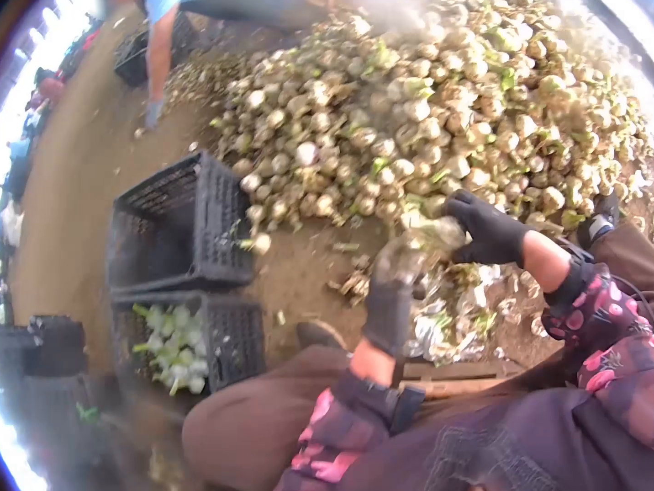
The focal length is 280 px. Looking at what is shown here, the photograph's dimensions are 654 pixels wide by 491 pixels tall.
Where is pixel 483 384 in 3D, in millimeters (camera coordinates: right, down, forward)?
(280, 261, 417)

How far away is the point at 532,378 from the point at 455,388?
17.0cm

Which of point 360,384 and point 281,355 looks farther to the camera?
point 281,355

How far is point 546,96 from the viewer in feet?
1.475

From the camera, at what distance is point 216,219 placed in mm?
639

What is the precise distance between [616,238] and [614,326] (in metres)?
0.327

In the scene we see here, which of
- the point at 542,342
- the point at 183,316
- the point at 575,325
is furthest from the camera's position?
the point at 183,316

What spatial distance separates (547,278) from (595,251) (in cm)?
35.7

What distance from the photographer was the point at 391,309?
316mm

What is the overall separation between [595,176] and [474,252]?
56.1cm

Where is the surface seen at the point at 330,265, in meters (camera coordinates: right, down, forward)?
(0.007, 0.050, 0.694)

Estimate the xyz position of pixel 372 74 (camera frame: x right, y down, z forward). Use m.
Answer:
(0.086, -0.403, 0.570)

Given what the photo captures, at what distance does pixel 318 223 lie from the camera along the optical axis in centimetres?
71.7

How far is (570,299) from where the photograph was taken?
0.238 m

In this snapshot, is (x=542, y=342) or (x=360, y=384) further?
(x=542, y=342)

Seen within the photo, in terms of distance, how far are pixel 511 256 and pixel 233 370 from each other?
2.000 feet

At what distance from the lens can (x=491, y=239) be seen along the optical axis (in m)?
0.308

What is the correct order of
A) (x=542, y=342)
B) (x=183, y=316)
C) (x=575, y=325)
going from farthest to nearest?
(x=183, y=316) → (x=542, y=342) → (x=575, y=325)

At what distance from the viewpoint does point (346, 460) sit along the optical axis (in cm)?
24.6

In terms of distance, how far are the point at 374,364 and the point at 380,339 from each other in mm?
31

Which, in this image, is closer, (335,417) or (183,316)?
(335,417)

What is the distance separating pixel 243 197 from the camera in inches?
29.62

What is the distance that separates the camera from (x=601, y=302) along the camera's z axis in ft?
0.671
